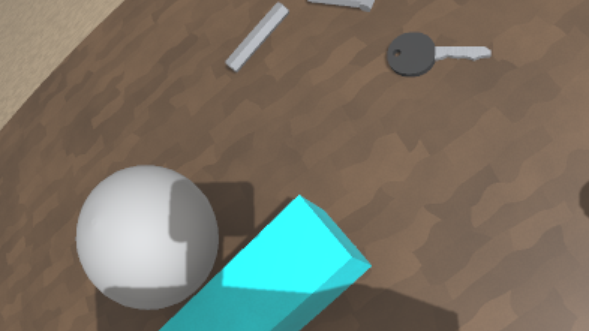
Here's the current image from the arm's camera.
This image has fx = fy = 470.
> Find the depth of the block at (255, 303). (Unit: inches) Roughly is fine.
~7 inches
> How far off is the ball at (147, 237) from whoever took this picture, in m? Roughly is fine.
~0.18 metres
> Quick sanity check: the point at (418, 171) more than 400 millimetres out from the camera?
no
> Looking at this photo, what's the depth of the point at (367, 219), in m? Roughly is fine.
~0.20 metres
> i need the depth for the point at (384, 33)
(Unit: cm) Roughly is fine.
~23 centimetres
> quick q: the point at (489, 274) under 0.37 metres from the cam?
yes
